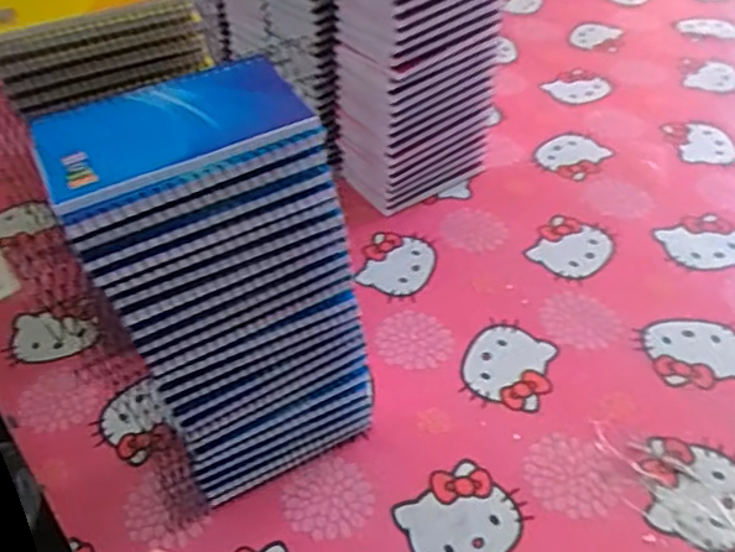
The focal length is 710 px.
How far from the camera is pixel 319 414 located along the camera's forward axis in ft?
1.666

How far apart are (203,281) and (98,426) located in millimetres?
254

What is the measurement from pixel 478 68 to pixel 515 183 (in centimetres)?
13.2

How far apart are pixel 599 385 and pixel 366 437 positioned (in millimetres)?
189

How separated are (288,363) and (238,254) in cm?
10.3

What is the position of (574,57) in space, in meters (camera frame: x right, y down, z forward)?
(0.276, -0.291, 0.953)

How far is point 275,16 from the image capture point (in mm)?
705

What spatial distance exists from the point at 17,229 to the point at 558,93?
648 mm

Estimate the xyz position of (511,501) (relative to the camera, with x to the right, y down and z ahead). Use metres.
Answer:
(0.101, 0.158, 0.501)

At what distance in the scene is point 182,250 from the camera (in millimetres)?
364

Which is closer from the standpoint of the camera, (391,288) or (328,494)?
(328,494)

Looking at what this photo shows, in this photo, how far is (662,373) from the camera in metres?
0.575

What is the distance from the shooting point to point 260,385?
0.458m

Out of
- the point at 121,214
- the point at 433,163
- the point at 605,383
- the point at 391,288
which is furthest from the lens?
the point at 433,163

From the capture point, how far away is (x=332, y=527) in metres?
0.498

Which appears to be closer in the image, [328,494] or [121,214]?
[121,214]

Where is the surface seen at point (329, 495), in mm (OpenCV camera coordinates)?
(-27, 158, 513)

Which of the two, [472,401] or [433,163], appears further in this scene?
[433,163]

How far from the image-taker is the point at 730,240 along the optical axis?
2.212ft

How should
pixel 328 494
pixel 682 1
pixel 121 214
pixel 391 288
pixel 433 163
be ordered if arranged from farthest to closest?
pixel 682 1 → pixel 433 163 → pixel 391 288 → pixel 328 494 → pixel 121 214

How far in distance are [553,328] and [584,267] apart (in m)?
0.083

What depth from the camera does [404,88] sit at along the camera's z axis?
63.7 cm

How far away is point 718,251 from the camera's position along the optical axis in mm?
665
